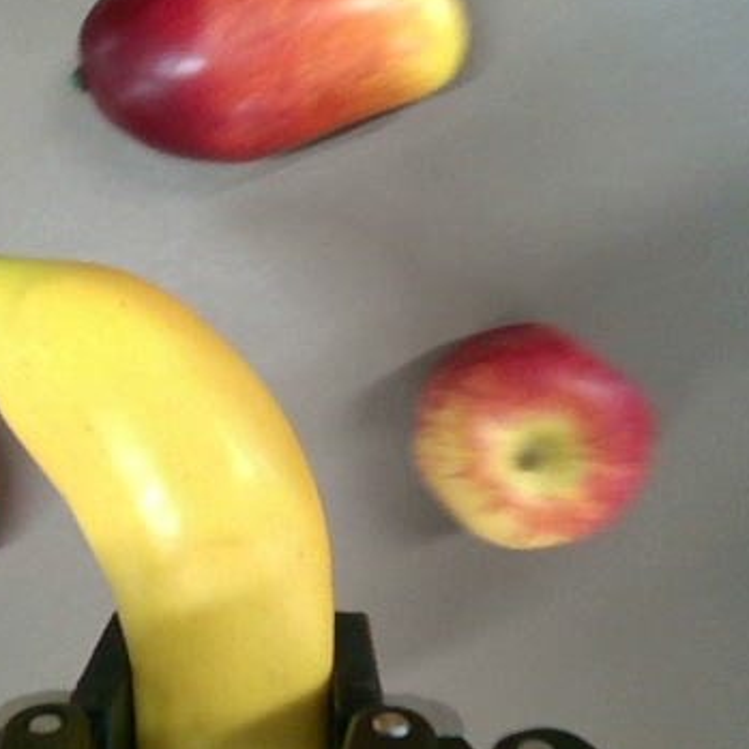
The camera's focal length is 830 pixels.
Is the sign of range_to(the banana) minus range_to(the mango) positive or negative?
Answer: negative
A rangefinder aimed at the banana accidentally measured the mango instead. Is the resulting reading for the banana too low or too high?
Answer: too high
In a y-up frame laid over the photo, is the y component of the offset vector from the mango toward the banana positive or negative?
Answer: negative
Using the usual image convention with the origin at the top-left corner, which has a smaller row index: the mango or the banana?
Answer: the mango
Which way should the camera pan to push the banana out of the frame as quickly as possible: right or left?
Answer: right
